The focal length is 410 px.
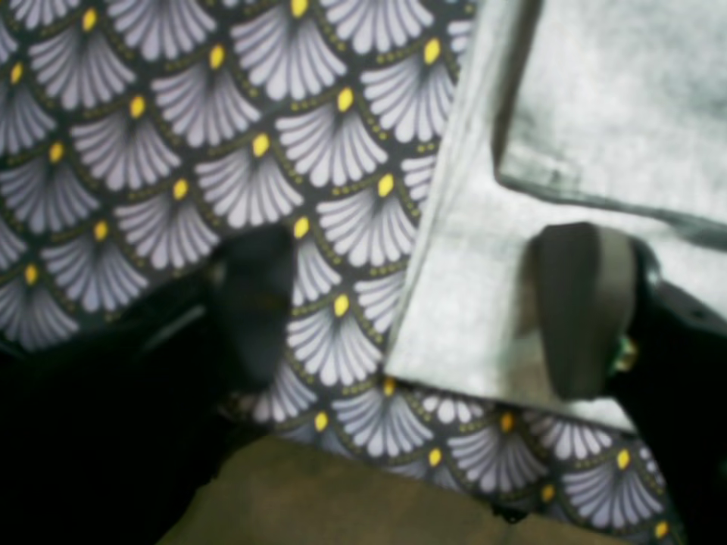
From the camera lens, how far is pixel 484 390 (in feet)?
0.400

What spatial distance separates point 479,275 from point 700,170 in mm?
70

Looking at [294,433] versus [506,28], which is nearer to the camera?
[506,28]

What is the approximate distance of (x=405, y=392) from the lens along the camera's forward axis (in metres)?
0.129

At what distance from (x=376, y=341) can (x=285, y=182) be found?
0.182ft

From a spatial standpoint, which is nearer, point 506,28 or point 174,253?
point 506,28

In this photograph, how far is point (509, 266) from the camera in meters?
0.118

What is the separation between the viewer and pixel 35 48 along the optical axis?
0.133m

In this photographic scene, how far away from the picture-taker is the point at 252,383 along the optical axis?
0.091 metres

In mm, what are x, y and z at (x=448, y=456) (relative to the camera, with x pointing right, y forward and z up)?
(28, 130, -60)

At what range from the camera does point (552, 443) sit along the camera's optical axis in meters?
0.123

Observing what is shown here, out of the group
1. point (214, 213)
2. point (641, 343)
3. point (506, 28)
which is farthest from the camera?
point (214, 213)

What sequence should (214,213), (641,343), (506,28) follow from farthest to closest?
(214,213) → (506,28) → (641,343)

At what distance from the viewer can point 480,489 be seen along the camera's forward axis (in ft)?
0.424

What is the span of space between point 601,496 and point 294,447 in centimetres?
10.1

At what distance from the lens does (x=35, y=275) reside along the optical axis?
0.144 metres

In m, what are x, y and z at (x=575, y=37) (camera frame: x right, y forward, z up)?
(0.057, 0.105, 0.064)

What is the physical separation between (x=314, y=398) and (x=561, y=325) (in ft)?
0.268

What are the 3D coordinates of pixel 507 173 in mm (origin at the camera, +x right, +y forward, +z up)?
(41, 115, 29)

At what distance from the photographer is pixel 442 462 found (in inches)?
5.13

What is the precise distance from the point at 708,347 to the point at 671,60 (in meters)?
0.088

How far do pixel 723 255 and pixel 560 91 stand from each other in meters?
0.063

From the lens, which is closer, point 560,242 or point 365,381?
point 560,242
